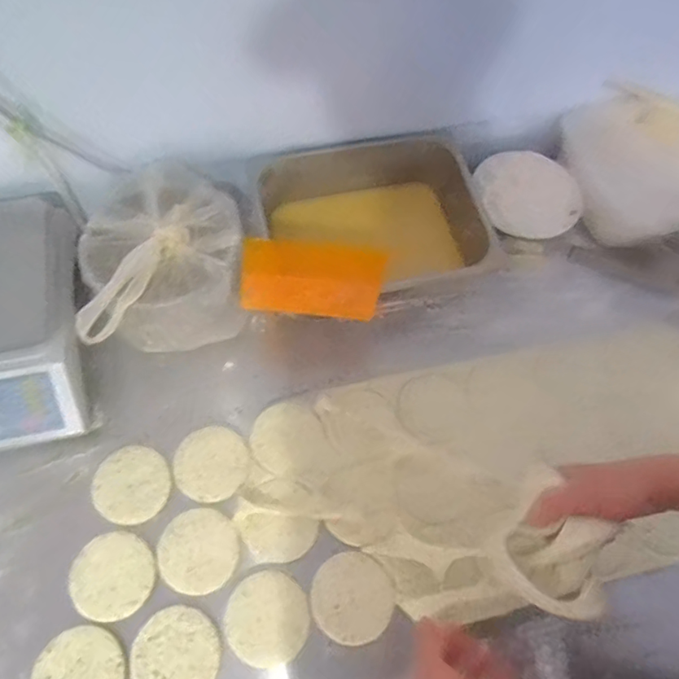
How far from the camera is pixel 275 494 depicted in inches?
26.59

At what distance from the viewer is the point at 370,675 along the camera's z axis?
608 mm

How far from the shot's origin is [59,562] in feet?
2.107

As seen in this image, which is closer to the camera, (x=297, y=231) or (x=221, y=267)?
(x=221, y=267)

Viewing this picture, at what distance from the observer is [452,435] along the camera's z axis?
71.5cm

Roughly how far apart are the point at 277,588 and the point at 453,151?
0.657m

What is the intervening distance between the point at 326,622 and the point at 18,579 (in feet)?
1.217

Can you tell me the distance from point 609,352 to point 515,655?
433 mm

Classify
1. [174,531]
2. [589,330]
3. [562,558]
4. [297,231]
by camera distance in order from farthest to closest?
[297,231], [589,330], [174,531], [562,558]

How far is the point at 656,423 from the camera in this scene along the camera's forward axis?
747mm

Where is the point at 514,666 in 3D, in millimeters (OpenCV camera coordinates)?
(201, 376, 614)

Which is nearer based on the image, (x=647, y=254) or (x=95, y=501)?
(x=95, y=501)

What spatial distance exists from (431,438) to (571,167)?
1.738ft

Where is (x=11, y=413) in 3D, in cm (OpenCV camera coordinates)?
(-40.6, 9.1, 66.2)

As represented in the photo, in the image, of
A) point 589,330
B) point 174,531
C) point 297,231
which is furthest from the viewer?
point 297,231

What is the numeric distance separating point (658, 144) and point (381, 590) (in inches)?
31.33

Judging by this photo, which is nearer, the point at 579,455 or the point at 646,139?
the point at 579,455

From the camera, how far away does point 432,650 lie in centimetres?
61.4

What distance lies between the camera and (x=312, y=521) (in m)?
0.659

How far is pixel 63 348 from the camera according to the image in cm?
67.4

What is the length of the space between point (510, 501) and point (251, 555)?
0.325 m

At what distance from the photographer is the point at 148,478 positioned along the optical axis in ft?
2.231

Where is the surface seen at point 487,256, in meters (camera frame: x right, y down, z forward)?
(0.206, -0.115, 0.743)
